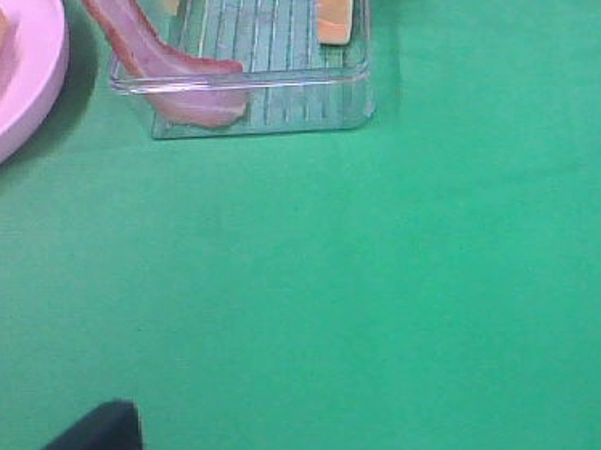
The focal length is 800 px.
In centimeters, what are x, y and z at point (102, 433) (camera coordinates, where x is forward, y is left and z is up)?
(10.6, 2.5, -2.7)

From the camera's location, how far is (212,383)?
0.360 metres

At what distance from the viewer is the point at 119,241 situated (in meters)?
0.411

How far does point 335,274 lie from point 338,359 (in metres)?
0.045

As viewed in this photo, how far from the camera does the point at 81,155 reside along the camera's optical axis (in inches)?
17.61

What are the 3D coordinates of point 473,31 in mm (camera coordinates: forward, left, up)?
(466, -101, 114)

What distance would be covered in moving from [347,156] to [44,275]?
16.1 centimetres

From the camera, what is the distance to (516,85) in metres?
0.438

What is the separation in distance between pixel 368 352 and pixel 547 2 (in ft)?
0.822

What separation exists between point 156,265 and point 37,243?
6.3cm

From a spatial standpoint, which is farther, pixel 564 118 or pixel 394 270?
pixel 564 118

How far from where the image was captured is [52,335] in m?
0.386

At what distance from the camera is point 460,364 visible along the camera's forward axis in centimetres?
34.8

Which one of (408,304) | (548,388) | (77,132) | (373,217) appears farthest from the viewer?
(77,132)

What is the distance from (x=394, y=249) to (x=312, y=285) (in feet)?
0.142

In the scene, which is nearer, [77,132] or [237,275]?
[237,275]

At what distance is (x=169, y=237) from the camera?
40.9 centimetres

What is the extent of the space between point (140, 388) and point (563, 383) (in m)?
0.185

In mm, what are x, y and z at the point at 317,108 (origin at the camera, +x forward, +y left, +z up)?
(435, -9, 63)

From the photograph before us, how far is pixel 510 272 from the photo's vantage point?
37.1cm

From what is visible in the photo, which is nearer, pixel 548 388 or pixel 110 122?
pixel 548 388

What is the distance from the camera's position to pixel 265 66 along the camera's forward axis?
470 mm

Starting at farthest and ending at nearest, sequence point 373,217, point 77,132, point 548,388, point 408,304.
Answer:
1. point 77,132
2. point 373,217
3. point 408,304
4. point 548,388
